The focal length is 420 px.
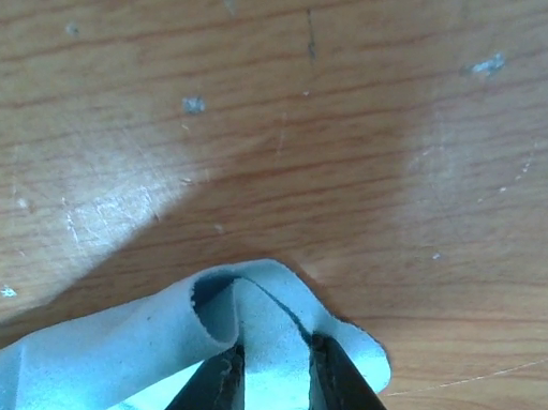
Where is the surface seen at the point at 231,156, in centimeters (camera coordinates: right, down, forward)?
(-0.7, -0.8, 6.8)

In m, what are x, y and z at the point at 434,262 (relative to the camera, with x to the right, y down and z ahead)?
(0.031, 0.011, 0.080)

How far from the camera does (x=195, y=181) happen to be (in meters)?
0.070

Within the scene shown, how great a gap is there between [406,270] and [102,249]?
0.192 ft

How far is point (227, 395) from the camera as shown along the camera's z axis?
69 mm

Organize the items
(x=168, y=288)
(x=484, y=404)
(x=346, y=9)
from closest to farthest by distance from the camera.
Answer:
(x=346, y=9) → (x=168, y=288) → (x=484, y=404)

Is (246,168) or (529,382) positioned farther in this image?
(529,382)

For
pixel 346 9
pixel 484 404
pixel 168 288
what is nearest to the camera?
pixel 346 9

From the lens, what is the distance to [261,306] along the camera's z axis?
0.085 meters

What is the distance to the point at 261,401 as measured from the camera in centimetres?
10.3

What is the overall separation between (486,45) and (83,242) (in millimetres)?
74

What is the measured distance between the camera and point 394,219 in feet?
0.243

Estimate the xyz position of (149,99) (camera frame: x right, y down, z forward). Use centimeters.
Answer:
(-1.8, -1.6, 6.2)

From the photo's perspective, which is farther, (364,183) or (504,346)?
(504,346)

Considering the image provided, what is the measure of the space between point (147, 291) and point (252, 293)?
0.022m

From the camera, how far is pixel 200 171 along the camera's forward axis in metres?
0.069

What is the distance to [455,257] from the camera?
0.079 metres

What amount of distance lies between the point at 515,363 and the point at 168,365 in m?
0.079

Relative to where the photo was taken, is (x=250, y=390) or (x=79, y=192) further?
(x=250, y=390)

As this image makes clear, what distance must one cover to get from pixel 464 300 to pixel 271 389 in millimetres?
49

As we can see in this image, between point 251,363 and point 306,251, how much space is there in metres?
0.033

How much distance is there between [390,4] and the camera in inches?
2.15

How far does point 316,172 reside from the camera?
0.069 metres
